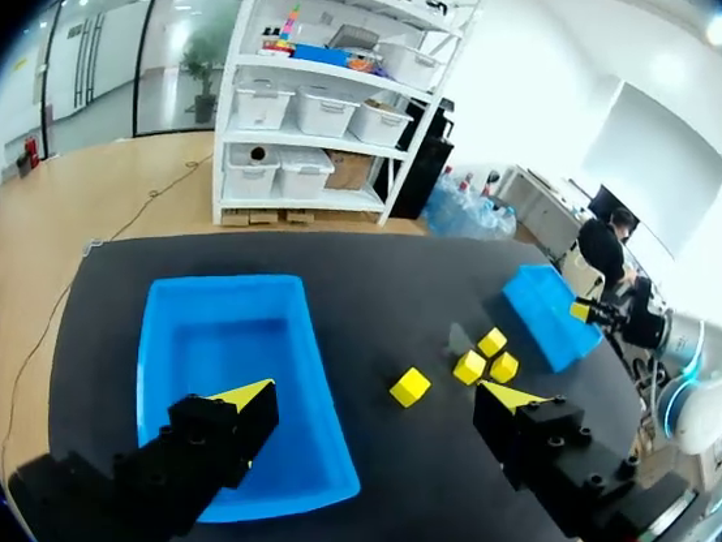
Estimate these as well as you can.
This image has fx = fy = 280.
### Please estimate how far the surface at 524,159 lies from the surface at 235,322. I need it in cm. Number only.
296

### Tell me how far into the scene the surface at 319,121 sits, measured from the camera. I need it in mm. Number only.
1262

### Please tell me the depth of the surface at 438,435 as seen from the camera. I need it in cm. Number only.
28

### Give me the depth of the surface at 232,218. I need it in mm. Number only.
1462

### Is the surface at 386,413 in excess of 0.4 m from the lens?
nope

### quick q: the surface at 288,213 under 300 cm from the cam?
yep

